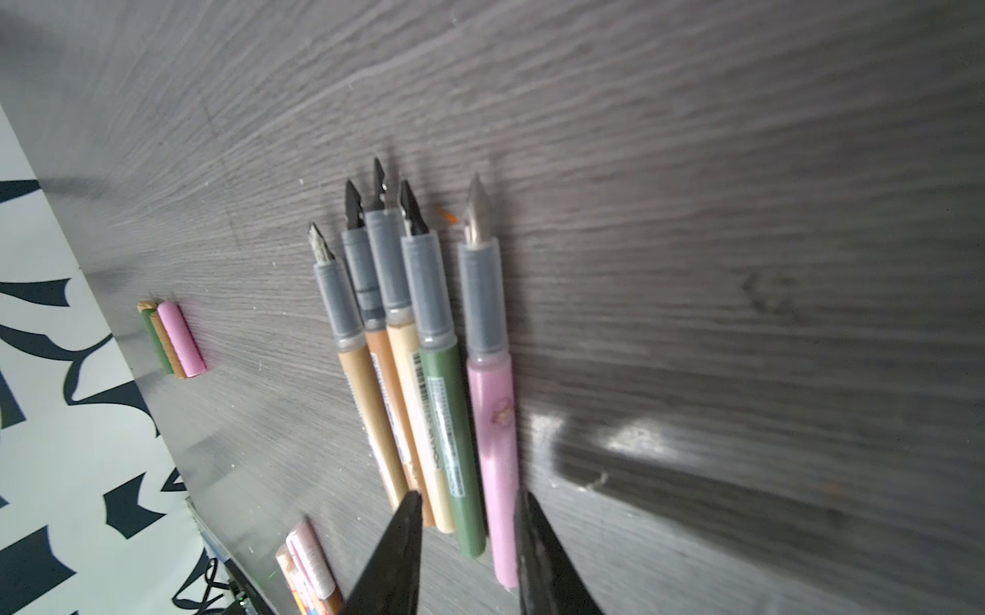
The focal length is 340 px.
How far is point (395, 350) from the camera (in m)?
0.108
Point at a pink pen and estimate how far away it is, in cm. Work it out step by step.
Location: (493, 452)
Edges: (470, 393), (514, 389)
Size in the image = sqrt((514 - 470)^2 + (393 - 389)^2) = 44 px
Real size ≈ 1.2 cm
Depth = focal length * real size / size in the image = 340 * 1.2 / 44 = 9.3 cm
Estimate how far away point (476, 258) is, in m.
0.081
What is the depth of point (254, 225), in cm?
15.8
